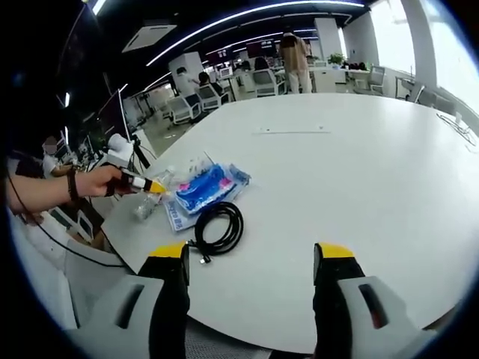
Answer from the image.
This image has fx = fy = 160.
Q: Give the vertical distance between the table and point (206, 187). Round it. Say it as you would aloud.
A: Three centimetres.
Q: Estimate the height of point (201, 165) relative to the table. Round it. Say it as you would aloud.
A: Five centimetres.
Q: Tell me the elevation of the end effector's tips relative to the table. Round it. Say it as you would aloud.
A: Twelve centimetres.
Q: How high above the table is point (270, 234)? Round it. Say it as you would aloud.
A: Zero centimetres.
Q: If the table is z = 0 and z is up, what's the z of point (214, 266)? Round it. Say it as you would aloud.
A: Zero centimetres.
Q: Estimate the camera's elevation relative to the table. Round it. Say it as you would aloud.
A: Twenty-four centimetres.
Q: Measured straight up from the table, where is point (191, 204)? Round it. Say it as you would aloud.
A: Two centimetres.
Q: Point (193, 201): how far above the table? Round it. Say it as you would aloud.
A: Two centimetres.
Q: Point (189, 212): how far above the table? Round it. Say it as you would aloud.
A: Two centimetres.
